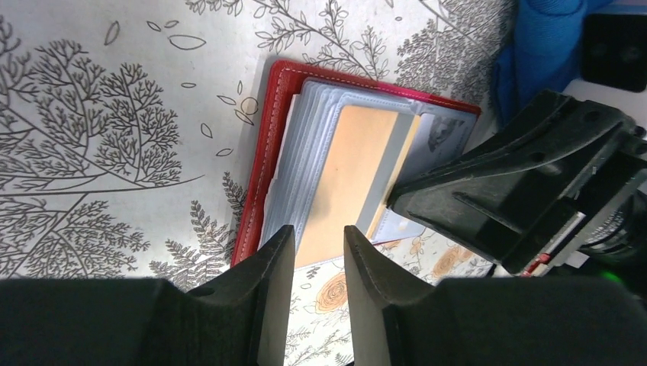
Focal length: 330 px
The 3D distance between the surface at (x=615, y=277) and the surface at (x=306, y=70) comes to 272 millimetres.
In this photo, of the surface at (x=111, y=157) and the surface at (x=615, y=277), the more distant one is the surface at (x=615, y=277).
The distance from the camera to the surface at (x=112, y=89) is 101 millimetres.
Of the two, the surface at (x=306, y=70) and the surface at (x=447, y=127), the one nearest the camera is the surface at (x=306, y=70).
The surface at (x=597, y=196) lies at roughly 177 millimetres from the camera.
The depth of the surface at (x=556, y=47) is 182 millimetres.
